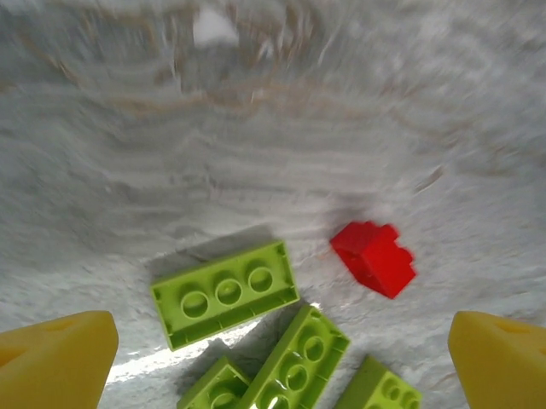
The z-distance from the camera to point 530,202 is 232 mm.
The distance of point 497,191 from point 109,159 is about 234 mm.
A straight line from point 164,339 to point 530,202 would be 252 mm long.
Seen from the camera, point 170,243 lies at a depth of 157 mm.
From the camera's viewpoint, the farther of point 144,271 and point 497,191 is point 497,191.
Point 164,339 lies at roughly 158 mm from the camera.
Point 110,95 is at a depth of 145 mm.
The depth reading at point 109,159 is 146 mm.
